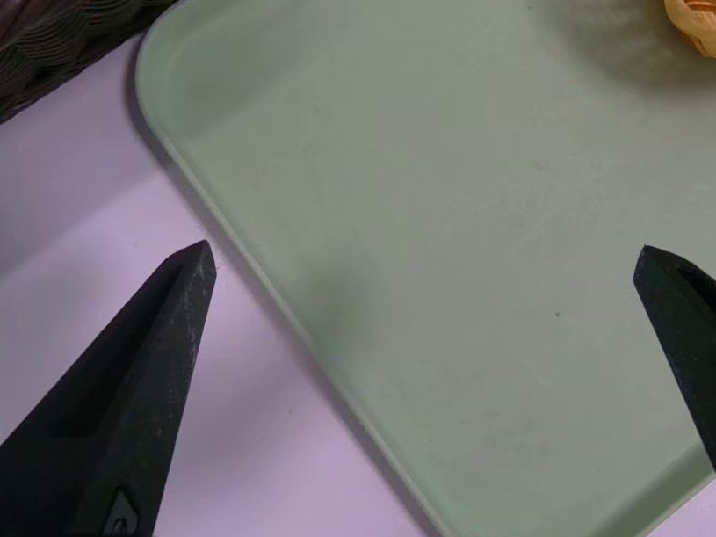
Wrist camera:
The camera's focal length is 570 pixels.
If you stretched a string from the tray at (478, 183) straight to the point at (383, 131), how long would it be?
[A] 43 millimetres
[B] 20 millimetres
A
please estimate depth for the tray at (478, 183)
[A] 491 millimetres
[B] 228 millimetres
B
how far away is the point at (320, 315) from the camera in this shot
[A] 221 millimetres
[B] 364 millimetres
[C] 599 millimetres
A
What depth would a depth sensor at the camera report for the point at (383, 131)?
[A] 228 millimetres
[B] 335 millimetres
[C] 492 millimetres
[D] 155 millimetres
A
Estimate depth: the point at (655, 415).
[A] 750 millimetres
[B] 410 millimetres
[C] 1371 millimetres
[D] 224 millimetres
D
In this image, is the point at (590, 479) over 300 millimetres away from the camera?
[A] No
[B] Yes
A
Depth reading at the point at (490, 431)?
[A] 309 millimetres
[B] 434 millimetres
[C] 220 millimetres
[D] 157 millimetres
C
